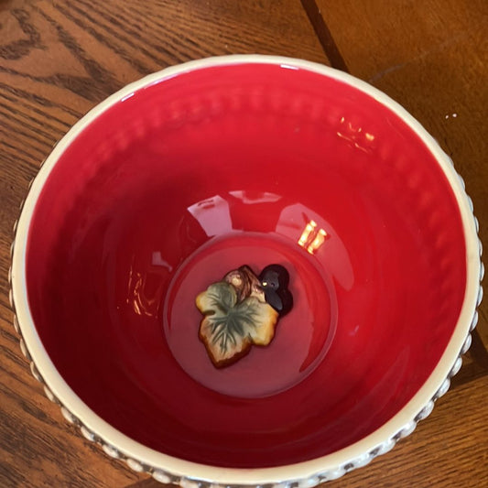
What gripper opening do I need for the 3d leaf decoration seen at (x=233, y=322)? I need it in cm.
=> 3.0 centimetres.
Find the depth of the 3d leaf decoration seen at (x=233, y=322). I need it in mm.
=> 335 millimetres.
